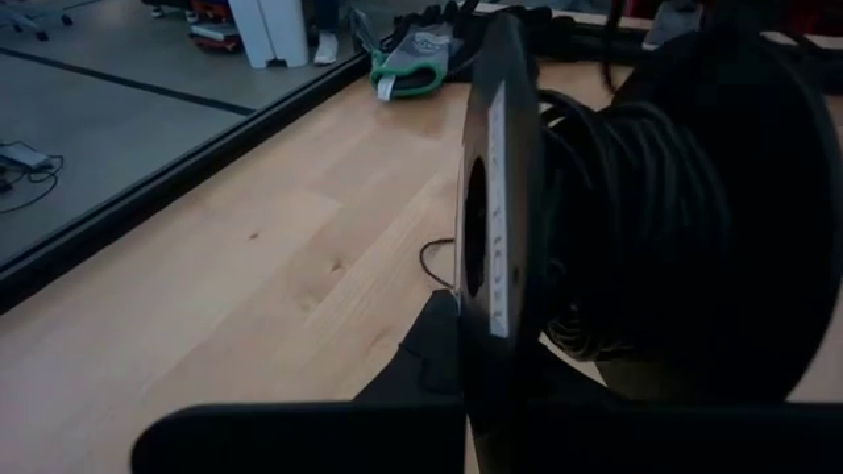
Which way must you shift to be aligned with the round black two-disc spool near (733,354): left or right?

Right.

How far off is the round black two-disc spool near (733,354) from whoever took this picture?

8.3 cm.

